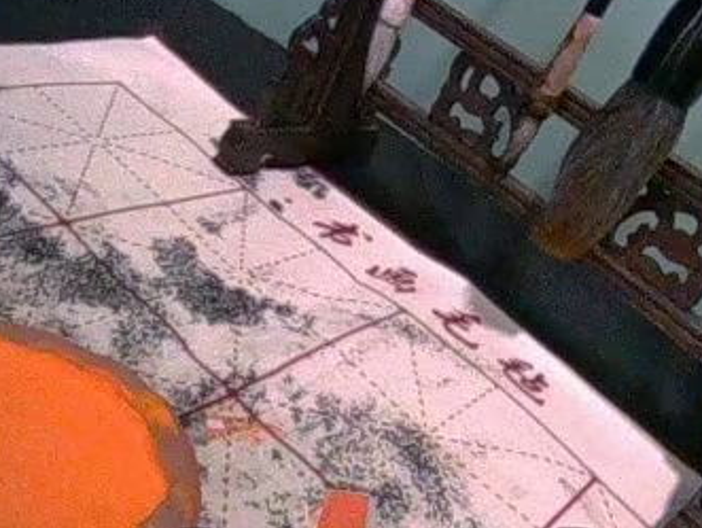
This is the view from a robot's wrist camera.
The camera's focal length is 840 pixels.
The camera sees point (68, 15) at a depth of 476 mm.
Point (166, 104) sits 430 mm from the camera.
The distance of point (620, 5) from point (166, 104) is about 240 mm.
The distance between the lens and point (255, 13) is 574 mm.
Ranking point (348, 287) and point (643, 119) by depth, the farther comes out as point (348, 287).
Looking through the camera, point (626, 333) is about 411 mm away.
